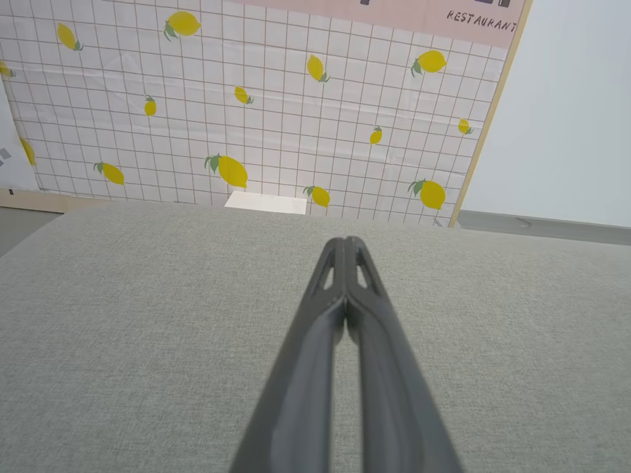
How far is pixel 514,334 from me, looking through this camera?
Maybe 278 mm.
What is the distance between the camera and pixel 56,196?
Approximately 992 mm.
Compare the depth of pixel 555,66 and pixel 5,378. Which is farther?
Pixel 555,66 is further.
